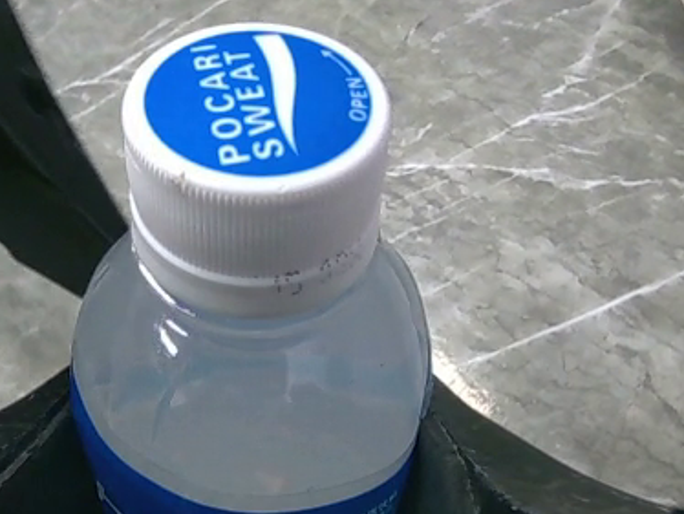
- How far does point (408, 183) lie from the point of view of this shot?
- Depth: 38.3 cm.
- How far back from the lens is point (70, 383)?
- Depth: 10.9 cm.
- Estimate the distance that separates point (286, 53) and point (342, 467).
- About 5.3 cm apart.
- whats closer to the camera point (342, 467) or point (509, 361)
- Should be point (342, 467).
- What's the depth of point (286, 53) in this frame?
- Looks like 8.4 cm.
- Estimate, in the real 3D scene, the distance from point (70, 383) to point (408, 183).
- Looks like 29.0 cm.
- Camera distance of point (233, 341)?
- 8.9 cm from the camera.
